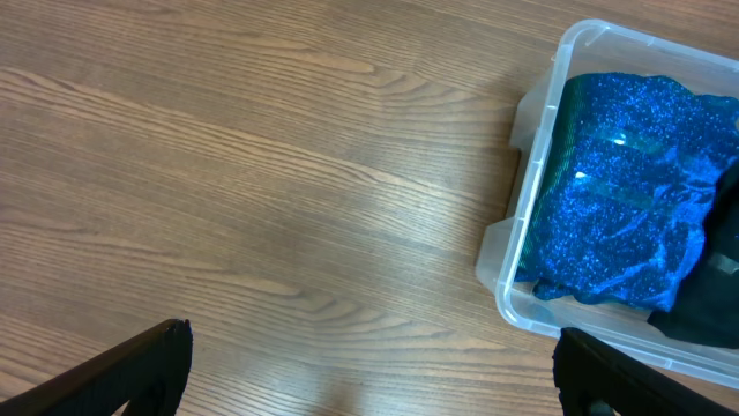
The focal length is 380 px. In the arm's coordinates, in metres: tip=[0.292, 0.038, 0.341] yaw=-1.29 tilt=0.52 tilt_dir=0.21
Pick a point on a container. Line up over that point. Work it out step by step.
Container: pixel (602, 47)
Going straight down, the gripper lands at: (359, 257)
Error right in the picture ~ 0.219 m
Error up in the picture ~ 0.197 m
Picture right, in the arm's axes = (cos(yaw), sin(yaw)) = (cos(-1.29), sin(-1.29)) = (0.277, -0.961)
Picture up, in the arm's axes = (-sin(yaw), cos(yaw)) = (0.961, 0.277)
Move = error right * picture right + error up * picture up = 0.219 * (0.277, -0.961) + 0.197 * (0.961, 0.277) = (0.250, -0.156) m
Goal = tip + move = (0.292, 0.038) + (0.250, -0.156) = (0.542, -0.118) m
Length of the move = sqrt(0.250**2 + (-0.156)**2) = 0.295 m
Already lined up (within 0.02 m)? 0.295 >= 0.02, so no
